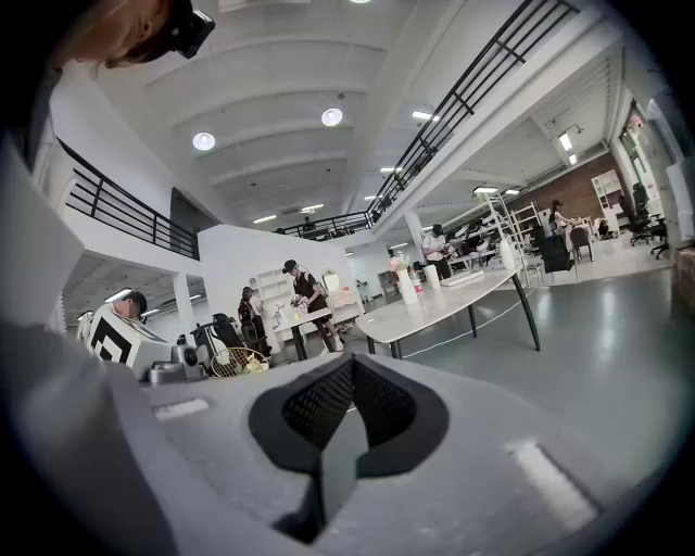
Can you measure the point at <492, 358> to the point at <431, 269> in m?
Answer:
0.95 m
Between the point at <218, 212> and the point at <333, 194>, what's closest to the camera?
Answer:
the point at <218, 212>
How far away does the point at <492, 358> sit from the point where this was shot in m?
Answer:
1.04 m
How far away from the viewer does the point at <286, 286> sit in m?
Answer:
4.00 m
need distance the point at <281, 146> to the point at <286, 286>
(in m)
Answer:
5.01 m
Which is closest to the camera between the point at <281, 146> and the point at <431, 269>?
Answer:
the point at <431, 269>
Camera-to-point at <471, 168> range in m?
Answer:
2.96 m
